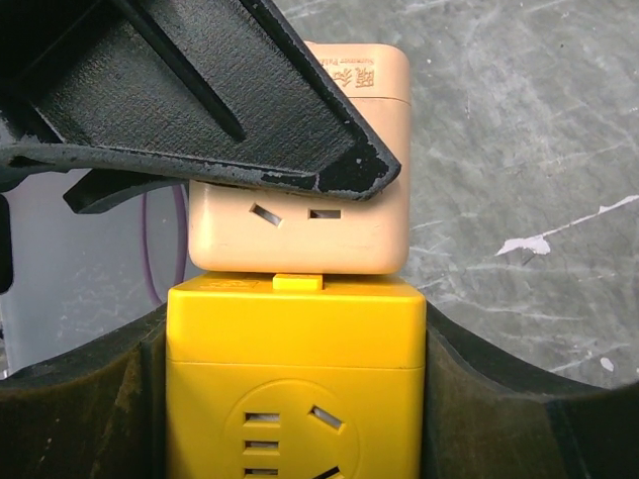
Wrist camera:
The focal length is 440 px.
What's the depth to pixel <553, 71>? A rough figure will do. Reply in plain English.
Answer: Measured from the camera, pixel <553, 71> is 28 cm away.
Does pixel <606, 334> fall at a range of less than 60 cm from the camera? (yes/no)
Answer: yes
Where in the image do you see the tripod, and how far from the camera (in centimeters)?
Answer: I can't answer that: there isn't a tripod in the photo.
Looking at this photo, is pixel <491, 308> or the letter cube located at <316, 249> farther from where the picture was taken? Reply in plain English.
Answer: This photo doesn't show any letter cube.
